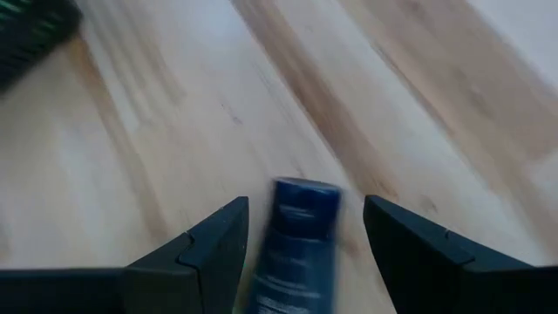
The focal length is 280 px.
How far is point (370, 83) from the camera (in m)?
0.131
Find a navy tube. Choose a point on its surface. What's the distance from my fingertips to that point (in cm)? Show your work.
Where the fingertips would meet: pixel (312, 205), depth ≈ 10.9 cm
Navy tube: pixel (299, 249), depth ≈ 11.2 cm
Ahead = object depth - fingertip depth = 11.2 - 10.9 = 0.3 cm
Right of the fingertips ≈ -0.5 cm
Down from the fingertips ≈ 1.8 cm
Straight-line distance = √(ahead² + right² + down²) = √(0.3² + (-0.5)² + 1.8²) = 1.9 cm
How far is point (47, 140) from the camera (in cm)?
17.0
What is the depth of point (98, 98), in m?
0.166
